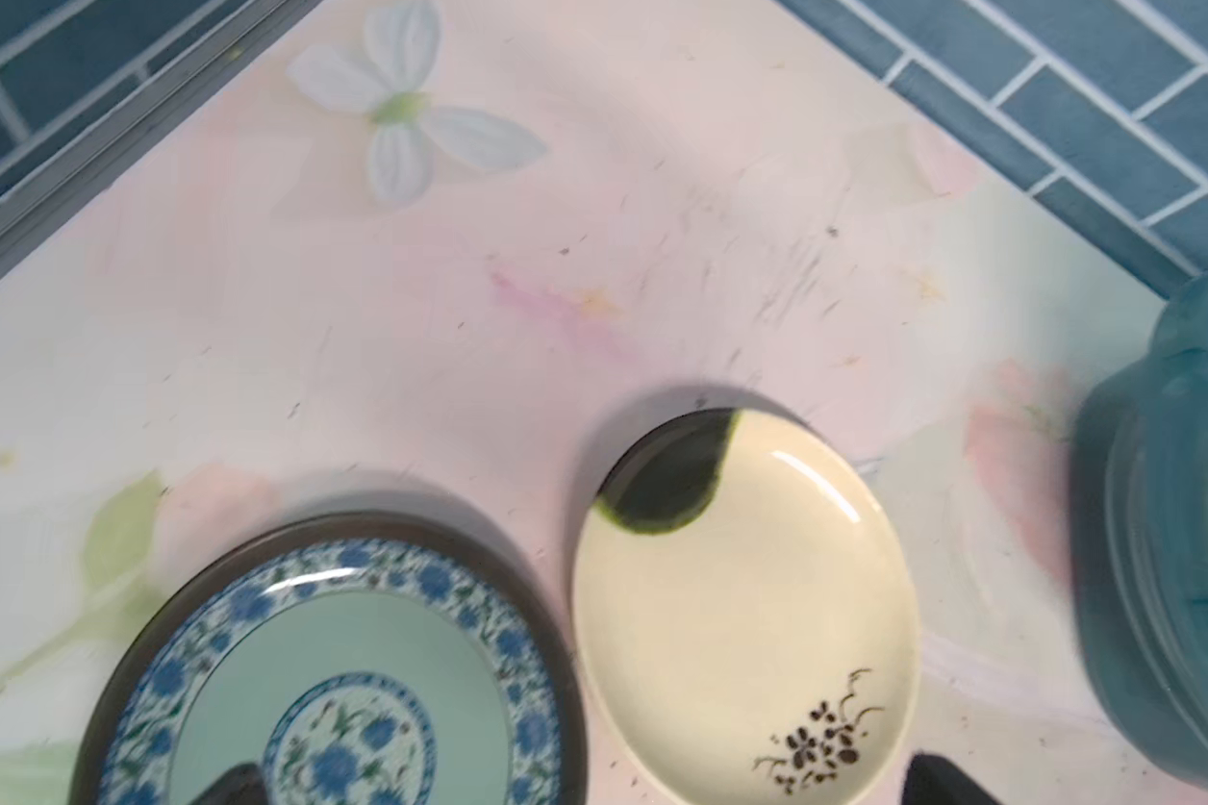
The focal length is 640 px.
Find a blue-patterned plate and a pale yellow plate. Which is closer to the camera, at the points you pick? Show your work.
Blue-patterned plate: pixel (354, 659), depth ≈ 22.6 cm
Pale yellow plate: pixel (745, 615), depth ≈ 27.4 cm
Depths: 22.6 < 27.4
Closer to the camera: blue-patterned plate
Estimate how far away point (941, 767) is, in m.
0.090
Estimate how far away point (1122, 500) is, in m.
0.271
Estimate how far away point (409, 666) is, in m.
0.229
